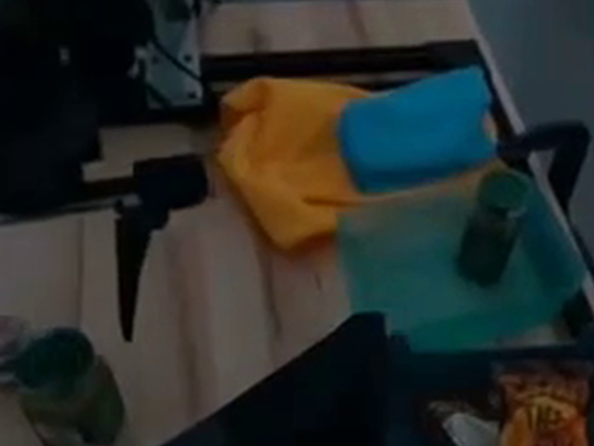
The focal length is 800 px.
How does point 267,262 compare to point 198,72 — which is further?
point 198,72

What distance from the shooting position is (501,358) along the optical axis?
60.4 cm

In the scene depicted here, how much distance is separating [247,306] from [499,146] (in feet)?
0.94

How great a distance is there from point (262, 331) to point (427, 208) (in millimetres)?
189

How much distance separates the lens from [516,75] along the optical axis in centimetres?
218.1

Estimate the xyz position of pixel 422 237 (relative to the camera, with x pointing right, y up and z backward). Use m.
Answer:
(0.114, -0.014, -0.729)

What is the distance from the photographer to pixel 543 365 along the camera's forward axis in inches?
23.40

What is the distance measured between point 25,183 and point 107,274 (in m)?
0.26

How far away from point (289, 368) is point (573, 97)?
7.210 ft

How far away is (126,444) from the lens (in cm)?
61.5

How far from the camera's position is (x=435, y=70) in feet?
2.88

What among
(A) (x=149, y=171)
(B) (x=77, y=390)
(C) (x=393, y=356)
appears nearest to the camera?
(A) (x=149, y=171)

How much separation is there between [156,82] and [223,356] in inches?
11.78

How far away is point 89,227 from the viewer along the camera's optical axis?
741 mm

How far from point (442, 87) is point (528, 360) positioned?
0.998ft

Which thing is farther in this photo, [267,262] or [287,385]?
[267,262]

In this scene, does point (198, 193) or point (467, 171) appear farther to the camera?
point (467, 171)

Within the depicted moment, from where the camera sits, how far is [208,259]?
0.72 metres

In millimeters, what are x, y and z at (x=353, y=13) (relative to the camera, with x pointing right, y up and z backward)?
(67, 245, -948)

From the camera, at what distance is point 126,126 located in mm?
817

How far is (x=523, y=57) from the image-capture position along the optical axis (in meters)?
2.23

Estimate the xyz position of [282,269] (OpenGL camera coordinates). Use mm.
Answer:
(-10, -40, -712)

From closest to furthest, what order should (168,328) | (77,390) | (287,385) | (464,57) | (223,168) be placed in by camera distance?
(287,385), (77,390), (168,328), (223,168), (464,57)
